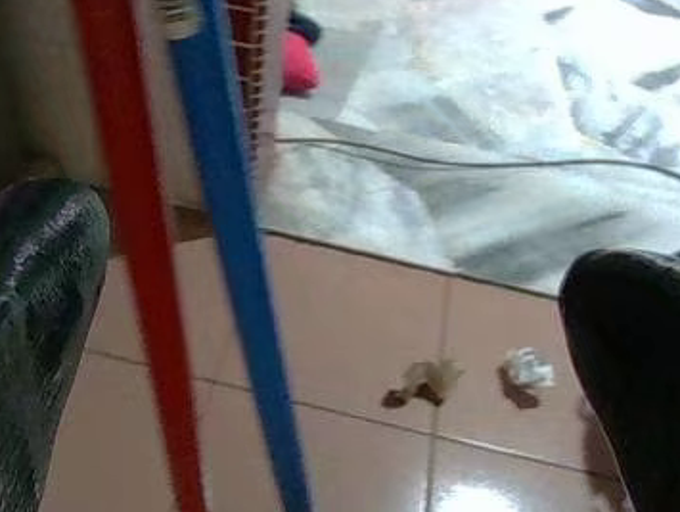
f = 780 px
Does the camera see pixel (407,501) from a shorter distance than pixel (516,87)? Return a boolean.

True

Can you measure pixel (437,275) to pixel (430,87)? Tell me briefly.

Approximately 47 centimeters.

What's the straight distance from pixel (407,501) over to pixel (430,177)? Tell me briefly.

57 centimeters or so.

